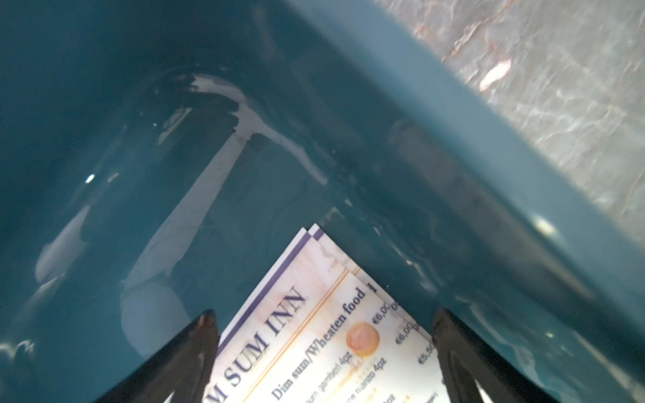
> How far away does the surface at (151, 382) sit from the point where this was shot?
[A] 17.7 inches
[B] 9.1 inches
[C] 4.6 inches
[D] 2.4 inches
[D]
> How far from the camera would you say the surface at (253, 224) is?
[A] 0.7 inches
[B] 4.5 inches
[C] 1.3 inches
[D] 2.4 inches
[B]
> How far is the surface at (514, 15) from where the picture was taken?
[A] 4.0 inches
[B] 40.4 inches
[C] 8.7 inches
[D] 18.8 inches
[A]
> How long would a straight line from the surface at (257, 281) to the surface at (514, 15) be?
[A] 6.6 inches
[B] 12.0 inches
[A]
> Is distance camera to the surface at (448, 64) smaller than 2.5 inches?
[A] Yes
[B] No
[B]
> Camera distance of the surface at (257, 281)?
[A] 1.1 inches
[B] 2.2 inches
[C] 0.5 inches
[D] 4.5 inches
[D]
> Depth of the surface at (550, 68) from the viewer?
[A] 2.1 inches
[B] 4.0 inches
[B]
